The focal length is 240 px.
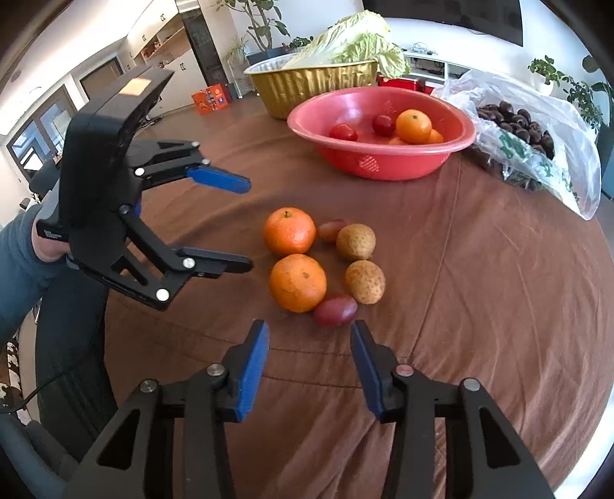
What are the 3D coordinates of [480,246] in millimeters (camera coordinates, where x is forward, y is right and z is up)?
(151, 139, 16)

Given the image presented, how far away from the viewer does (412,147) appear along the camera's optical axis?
0.456ft

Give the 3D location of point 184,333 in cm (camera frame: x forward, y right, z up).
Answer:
(15.9, -9.5, -5.2)

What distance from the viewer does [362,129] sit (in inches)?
10.46

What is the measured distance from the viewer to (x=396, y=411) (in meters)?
0.064

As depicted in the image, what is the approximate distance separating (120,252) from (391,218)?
19.8cm

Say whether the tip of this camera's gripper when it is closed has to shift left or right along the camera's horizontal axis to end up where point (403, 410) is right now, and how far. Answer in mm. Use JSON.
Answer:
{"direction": "right", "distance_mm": 30}

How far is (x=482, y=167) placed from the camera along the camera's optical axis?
0.659ft

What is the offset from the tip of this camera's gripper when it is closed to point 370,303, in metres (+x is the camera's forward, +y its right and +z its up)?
(0.010, 0.037, 0.014)

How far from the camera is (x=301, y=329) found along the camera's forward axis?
0.146m

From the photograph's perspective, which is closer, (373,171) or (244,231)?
(373,171)

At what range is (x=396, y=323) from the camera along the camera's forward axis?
136 mm

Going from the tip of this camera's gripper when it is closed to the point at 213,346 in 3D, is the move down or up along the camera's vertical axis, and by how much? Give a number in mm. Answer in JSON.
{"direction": "down", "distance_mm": 20}

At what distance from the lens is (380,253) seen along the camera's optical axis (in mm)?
166

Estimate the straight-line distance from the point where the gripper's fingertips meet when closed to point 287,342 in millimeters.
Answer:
22

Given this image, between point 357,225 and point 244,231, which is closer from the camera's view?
point 357,225

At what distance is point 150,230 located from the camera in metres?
0.123

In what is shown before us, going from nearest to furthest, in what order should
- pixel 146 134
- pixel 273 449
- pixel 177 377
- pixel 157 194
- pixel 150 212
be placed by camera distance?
1. pixel 273 449
2. pixel 177 377
3. pixel 150 212
4. pixel 157 194
5. pixel 146 134

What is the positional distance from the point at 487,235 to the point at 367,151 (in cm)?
12.3

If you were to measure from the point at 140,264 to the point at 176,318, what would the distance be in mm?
70

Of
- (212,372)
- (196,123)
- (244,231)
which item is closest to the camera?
(212,372)

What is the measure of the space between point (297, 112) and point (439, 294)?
226mm

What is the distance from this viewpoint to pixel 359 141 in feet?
0.843

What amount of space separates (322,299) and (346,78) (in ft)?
1.033

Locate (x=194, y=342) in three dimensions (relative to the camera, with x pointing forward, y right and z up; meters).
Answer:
(0.154, -0.084, -0.056)

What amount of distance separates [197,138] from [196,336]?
7.211ft

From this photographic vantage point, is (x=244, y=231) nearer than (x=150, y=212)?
Yes
